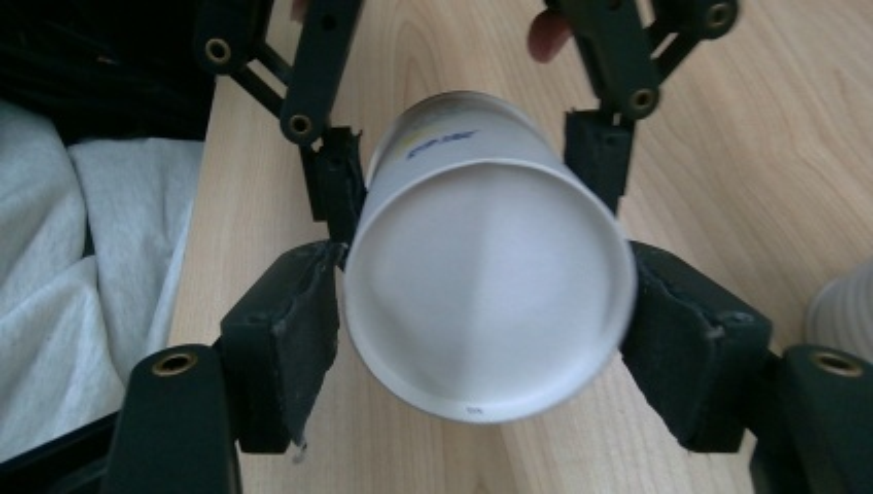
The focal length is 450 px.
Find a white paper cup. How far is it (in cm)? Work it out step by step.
Pixel: (489, 283)
Opposite edges: (365, 360), (575, 179)
Size in the image = √((575 − 365)² + (360 − 179)²) = 277 px
Physical size ≈ 4.7 cm
Distance from the camera = focal length × physical size / size in the image = 450 × 4.7 / 277 = 7.6 cm
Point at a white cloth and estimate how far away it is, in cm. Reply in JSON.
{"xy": [85, 307], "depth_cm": 20.1}
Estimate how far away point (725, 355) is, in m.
0.063
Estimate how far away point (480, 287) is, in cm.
7.5
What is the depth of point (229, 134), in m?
0.259
